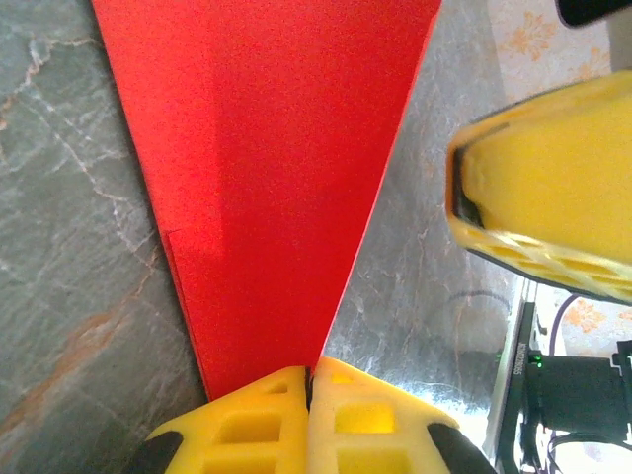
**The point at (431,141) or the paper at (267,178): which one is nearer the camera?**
the paper at (267,178)

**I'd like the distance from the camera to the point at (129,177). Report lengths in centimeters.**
7.8 centimeters

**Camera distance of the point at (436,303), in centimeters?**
20.5 centimeters

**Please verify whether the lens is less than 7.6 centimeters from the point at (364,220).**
no

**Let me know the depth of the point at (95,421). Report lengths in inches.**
2.7 inches

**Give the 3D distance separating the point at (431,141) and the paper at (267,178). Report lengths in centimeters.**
16.1 centimeters

